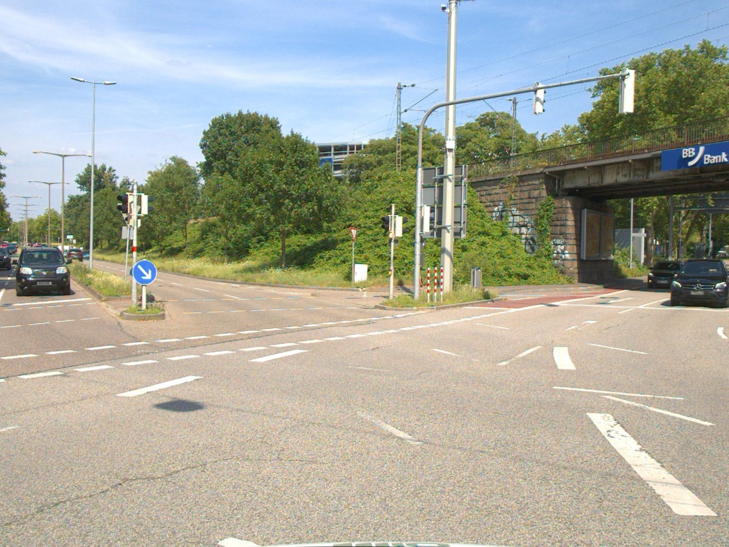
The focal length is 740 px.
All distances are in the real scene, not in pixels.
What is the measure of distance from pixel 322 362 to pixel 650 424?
16.9ft

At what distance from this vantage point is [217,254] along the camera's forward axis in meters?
68.4

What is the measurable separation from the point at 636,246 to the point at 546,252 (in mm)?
24338

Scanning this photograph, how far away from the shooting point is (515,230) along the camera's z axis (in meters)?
45.3

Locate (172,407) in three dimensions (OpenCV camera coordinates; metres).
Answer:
(-2.01, 1.34, 7.69)

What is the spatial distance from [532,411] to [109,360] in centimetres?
655

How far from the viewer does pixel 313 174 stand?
141ft

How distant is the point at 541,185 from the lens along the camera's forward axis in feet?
142

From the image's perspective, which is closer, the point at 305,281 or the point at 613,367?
the point at 613,367

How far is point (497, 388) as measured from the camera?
889 cm

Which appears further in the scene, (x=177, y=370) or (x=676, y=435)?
(x=177, y=370)

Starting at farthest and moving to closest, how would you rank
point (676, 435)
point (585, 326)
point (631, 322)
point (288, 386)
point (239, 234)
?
1. point (239, 234)
2. point (631, 322)
3. point (585, 326)
4. point (288, 386)
5. point (676, 435)

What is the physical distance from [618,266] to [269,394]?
158ft

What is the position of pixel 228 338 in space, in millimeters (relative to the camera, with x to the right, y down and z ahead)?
(-2575, 1181, 13941)

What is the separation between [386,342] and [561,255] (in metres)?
30.6

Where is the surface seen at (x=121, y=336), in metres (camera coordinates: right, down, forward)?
(-4.70, 1.17, 14.18)

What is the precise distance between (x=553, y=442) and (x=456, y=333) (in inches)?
360

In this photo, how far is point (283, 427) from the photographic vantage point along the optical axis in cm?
673

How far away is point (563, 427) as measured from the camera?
22.4 feet

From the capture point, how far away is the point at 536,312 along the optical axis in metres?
21.2

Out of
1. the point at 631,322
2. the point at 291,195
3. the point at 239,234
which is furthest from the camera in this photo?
the point at 239,234

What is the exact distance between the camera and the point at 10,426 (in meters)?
6.88

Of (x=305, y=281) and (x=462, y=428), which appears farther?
(x=305, y=281)
